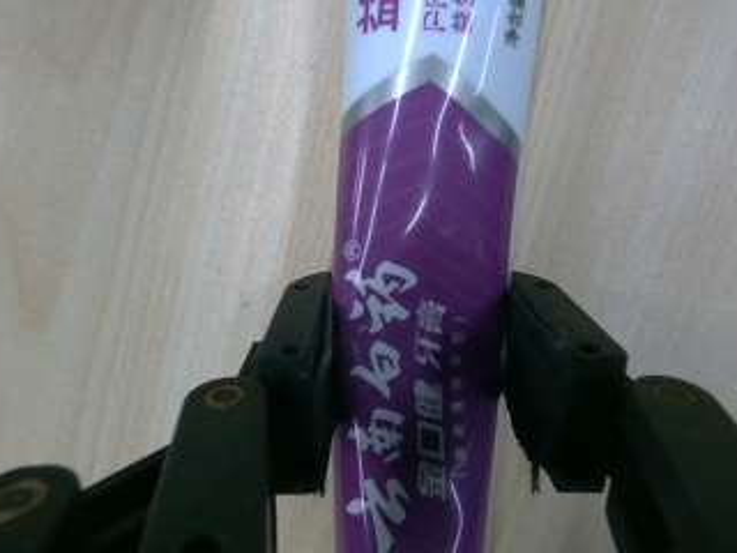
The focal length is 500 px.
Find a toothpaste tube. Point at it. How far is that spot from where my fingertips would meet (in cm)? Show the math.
Where the fingertips would meet: pixel (420, 309), depth ≈ 11.4 cm
Toothpaste tube: pixel (441, 51), depth ≈ 7.5 cm
Ahead = object depth − fingertip depth = 7.5 − 11.4 = -3.9 cm
Right of the fingertips ≈ 0.0 cm
Down from the fingertips ≈ -4.1 cm
Straight-line distance = √(ahead² + right² + down²) = √((-3.9)² + 0.0² + (-4.1)²) = 5.7 cm
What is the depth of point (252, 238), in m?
0.11
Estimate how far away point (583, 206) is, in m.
0.11
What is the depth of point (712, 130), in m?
0.10
